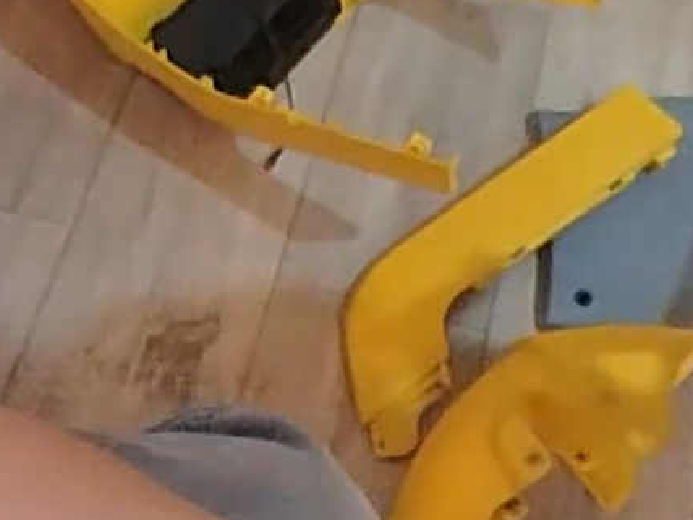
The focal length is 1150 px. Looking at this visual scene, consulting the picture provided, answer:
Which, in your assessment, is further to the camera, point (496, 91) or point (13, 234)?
point (496, 91)

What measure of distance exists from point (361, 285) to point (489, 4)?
13.72 inches

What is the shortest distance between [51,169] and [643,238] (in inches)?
21.76

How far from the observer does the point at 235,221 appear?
3.538 feet

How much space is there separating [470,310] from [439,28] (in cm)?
34.4

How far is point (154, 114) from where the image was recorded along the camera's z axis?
3.579ft

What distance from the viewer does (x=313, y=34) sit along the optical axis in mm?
1191

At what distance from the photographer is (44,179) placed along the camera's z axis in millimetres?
1061

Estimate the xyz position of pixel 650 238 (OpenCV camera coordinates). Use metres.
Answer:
(0.279, -0.020, 1.076)

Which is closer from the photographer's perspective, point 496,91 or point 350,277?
point 350,277

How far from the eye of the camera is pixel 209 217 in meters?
1.079

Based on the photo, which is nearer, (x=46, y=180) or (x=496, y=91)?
(x=46, y=180)

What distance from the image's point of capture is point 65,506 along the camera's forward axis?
1.157ft

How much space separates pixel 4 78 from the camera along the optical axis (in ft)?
3.582

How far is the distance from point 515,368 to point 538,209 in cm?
16.9

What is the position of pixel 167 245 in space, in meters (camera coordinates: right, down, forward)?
(-0.166, -0.014, 1.066)

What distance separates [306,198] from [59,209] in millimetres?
232

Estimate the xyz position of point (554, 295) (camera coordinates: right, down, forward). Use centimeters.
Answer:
(18.6, 3.2, 104.5)

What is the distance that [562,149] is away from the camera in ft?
3.582

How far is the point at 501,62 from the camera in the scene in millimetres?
1186

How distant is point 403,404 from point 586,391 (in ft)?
0.499
